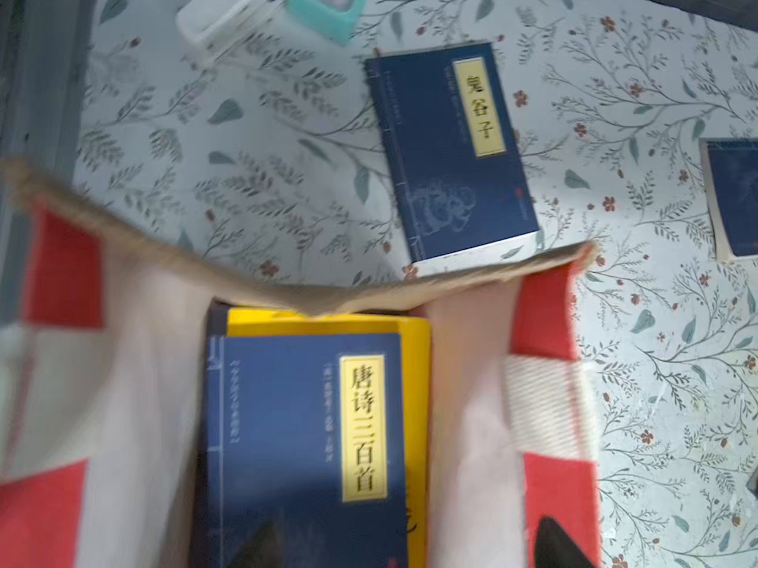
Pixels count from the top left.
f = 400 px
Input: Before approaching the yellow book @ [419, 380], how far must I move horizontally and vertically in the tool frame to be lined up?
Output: 1.0 cm right / 7.7 cm down
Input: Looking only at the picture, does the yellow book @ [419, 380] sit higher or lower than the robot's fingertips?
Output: higher
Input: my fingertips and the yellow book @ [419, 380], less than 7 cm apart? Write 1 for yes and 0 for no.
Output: 0
